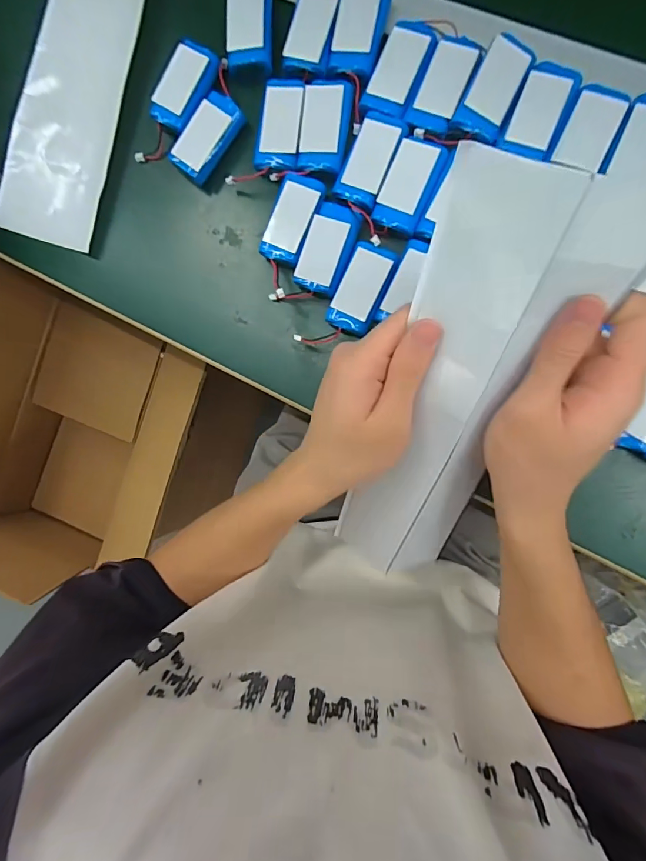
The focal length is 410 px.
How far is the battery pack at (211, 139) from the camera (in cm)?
34.4
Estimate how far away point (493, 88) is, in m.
0.299
